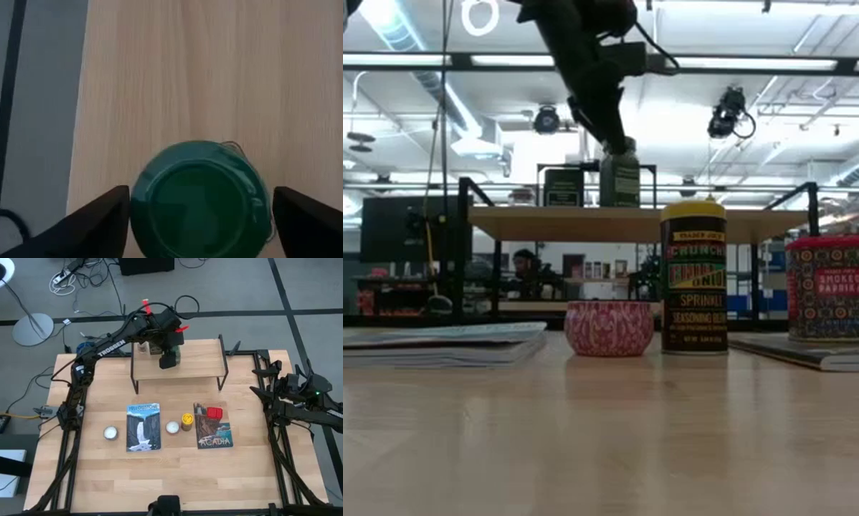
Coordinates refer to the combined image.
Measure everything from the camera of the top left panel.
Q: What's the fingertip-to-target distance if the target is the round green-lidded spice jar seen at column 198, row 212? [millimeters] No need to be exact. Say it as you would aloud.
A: thirteen millimetres
